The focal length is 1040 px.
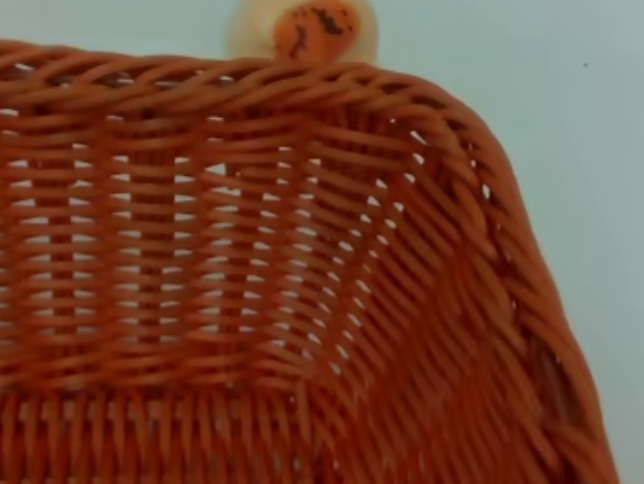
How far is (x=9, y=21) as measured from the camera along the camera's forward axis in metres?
0.396

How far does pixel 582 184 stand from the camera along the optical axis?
15.62 inches

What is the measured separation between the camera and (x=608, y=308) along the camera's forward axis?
355 millimetres

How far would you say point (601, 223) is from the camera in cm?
38.4

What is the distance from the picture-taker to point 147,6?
16.48 inches

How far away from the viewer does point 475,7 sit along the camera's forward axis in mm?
464

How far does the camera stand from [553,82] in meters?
0.437

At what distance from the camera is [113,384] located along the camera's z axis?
0.297 meters
